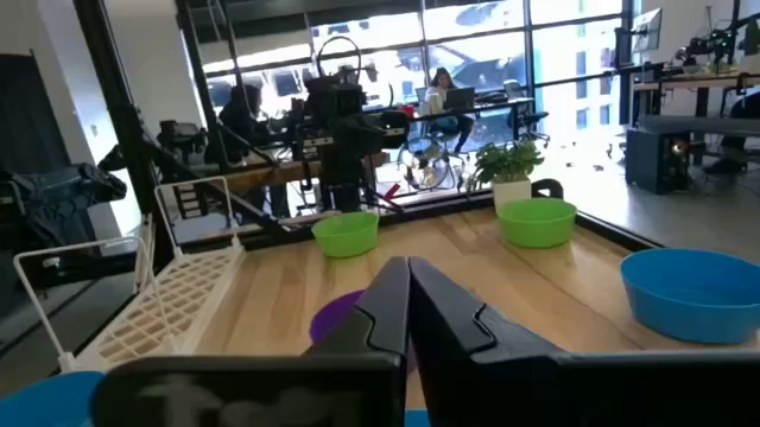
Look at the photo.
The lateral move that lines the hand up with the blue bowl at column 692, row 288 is 31.9 centimetres to the right.
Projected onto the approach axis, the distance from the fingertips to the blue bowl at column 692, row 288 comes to 25.3 centimetres.
